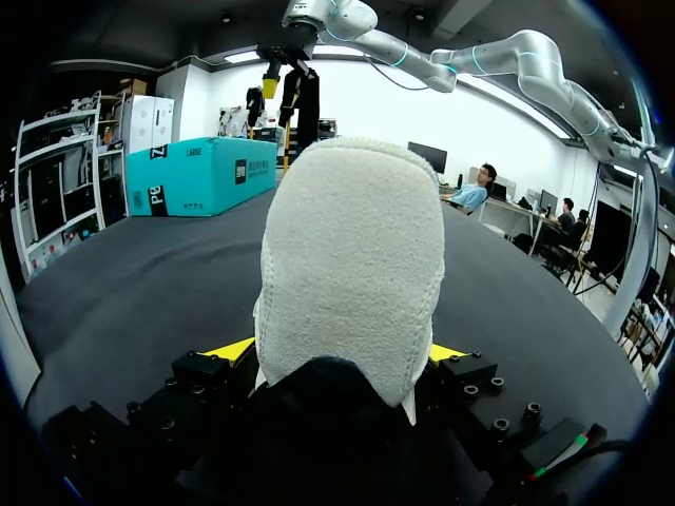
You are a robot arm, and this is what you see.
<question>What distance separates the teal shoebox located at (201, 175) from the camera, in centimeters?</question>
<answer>33.9 cm</answer>
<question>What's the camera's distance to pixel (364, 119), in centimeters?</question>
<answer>266.5 cm</answer>
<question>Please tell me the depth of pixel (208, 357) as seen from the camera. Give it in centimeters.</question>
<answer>6.7 cm</answer>
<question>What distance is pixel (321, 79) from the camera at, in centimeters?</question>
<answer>243.1 cm</answer>
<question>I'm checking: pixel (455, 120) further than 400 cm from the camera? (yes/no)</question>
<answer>No</answer>
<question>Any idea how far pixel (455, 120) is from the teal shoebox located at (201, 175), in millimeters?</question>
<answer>3559 mm</answer>
